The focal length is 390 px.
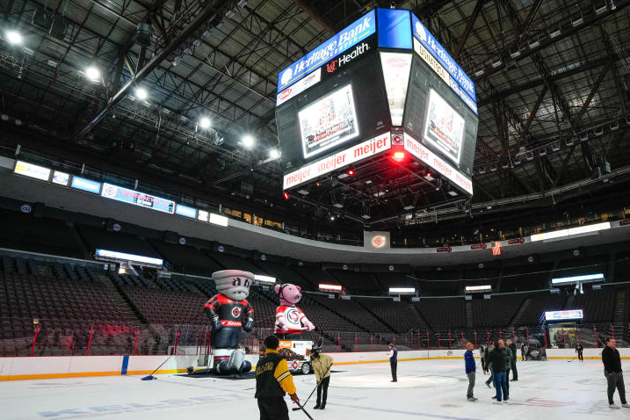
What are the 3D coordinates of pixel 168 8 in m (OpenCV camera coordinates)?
(-6.13, -8.55, 17.66)

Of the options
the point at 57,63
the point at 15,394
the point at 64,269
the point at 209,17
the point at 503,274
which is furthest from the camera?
the point at 503,274

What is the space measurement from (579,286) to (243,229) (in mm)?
30768

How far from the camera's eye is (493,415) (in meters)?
7.13

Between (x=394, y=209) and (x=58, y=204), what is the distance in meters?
24.0

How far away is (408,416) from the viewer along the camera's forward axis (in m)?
7.28

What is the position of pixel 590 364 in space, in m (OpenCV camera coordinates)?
(16.01, 8.93, 20.54)

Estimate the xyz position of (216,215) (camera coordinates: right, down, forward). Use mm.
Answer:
(-7197, 487, 29806)

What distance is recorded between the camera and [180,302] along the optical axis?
26.4m

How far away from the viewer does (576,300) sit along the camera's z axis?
106 feet

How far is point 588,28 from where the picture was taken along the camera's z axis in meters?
16.7

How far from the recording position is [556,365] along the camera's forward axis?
20.6 m

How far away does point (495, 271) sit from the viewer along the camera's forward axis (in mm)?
40957

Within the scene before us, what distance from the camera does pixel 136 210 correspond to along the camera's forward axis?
28.3m

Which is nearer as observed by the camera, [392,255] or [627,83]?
[627,83]

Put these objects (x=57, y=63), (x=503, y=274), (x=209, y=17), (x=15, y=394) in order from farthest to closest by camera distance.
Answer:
(x=503, y=274)
(x=57, y=63)
(x=209, y=17)
(x=15, y=394)

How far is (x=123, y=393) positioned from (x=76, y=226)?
72.5ft

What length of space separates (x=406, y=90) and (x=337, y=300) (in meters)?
30.5

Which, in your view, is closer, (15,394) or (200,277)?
(15,394)

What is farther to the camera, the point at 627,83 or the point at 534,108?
the point at 534,108

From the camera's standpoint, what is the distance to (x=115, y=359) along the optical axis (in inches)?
662

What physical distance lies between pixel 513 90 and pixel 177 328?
20.8 metres

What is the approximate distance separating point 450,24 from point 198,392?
1750 cm
